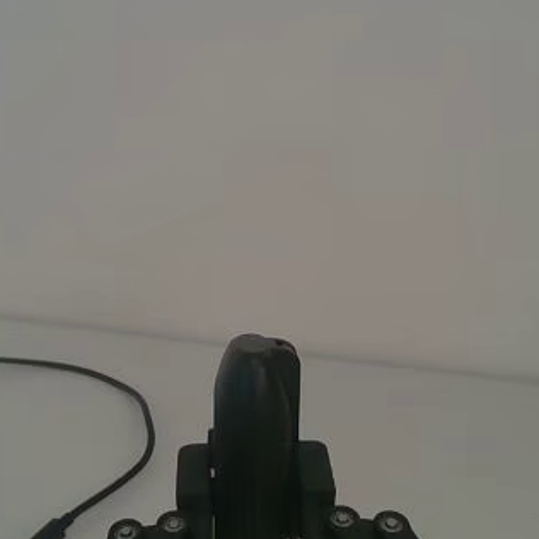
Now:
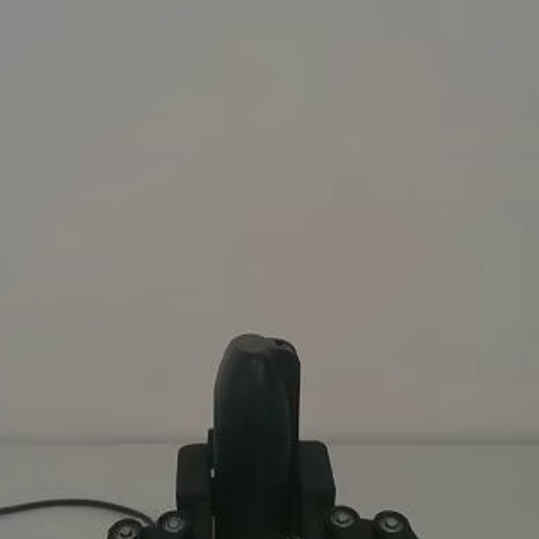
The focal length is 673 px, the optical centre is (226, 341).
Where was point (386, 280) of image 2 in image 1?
[406, 196]
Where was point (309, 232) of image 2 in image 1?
[335, 135]
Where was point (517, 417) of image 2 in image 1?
[514, 353]
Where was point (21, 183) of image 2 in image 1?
[46, 44]
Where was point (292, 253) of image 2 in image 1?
[315, 155]
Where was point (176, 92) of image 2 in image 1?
out of view
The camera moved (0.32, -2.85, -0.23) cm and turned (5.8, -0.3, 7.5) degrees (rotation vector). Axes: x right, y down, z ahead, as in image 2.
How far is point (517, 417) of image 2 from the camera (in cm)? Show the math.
Same point in image 1: (514, 353)
Lens distortion: small
Without the rotation = (514, 353) rotated by (-5.8, 0.3, -7.5) degrees = (523, 383)
Disparity in y = 383 − 417 = -34 px
Pixels from centre = 383 − 341 = 42 px
Depth = (focal length × move down − pixels from centre × move ahead) / disparity = (673 × (-2.85) − 42 × (-0.23)) / (-34) = (-1918.05 − (-9.66)) / (-34) = -1908.39 / (-34) = 56.1 cm
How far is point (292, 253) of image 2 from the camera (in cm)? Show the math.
Same point in image 1: (315, 155)
Lens distortion: small
Without the rotation = (315, 155) rotated by (-5.8, 0.3, -7.5) degrees = (296, 216)
Disparity in y = 216 − 253 = -37 px
Pixels from centre = 216 − 341 = -125 px
Depth = (focal length × move down − pixels from centre × move ahead) / disparity = (673 × (-2.85) − (-125) × (-0.23)) / (-37) = (-1918.05 − 28.75) / (-37) = -1946.8 / (-37) = 52.6 cm
